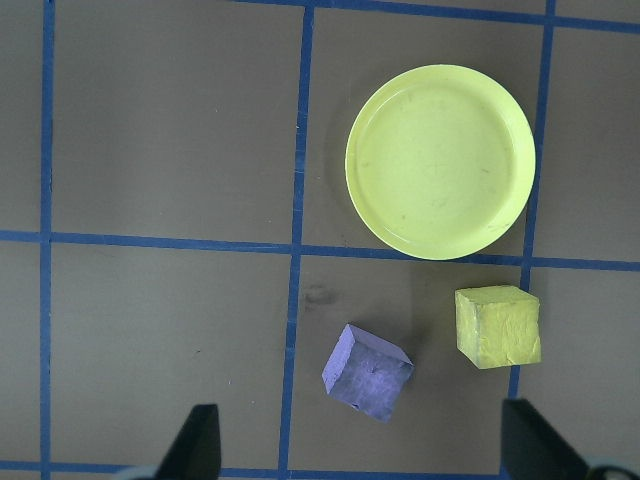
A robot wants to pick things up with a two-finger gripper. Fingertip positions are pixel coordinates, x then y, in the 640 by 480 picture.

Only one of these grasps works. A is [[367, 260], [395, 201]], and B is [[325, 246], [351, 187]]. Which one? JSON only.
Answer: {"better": "A", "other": "finger_hits_object"}

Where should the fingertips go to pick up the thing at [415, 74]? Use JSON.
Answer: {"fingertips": [[386, 262], [411, 222]]}

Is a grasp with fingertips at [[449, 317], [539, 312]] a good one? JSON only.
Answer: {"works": true}

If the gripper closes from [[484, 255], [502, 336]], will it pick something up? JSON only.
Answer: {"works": false, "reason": "finger_hits_object"}

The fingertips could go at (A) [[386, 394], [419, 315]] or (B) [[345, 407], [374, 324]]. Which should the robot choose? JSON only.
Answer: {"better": "B", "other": "finger_hits_object"}

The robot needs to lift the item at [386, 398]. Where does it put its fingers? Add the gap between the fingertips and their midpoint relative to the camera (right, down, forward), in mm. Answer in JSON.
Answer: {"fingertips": [[351, 409], [384, 330]], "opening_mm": 86, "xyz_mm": [43, 128, 451]}

